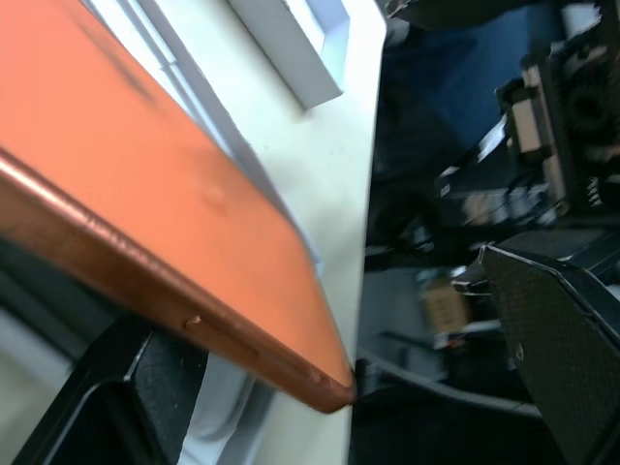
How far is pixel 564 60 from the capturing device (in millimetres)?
139

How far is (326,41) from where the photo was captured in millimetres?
365

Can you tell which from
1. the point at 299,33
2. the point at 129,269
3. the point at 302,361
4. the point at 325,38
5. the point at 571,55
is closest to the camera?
the point at 129,269

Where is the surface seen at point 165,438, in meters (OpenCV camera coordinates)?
(-0.024, 0.035, 0.064)

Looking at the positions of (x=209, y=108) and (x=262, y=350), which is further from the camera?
(x=209, y=108)

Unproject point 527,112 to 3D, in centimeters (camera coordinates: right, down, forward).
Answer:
(8.5, -4.7, 14.8)

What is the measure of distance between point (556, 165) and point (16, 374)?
17.7 cm

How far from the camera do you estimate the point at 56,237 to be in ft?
0.154

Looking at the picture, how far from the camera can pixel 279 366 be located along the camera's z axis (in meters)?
0.071

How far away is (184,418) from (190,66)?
162 millimetres

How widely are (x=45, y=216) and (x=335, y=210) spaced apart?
240 millimetres

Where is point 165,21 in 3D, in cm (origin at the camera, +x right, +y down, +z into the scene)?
(-6.5, -9.5, 16.9)

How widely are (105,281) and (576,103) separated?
0.523 feet

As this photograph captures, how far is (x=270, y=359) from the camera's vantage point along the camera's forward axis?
0.230 ft

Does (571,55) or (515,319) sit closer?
(515,319)

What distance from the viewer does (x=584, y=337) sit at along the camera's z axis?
0.203 ft

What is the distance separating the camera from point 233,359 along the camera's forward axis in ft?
0.226

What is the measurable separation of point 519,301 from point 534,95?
0.103 m

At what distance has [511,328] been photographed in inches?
3.33

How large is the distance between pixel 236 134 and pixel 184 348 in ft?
0.482

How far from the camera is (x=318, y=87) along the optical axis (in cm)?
27.4

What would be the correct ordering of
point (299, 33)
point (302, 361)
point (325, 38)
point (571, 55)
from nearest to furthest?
point (302, 361), point (571, 55), point (299, 33), point (325, 38)
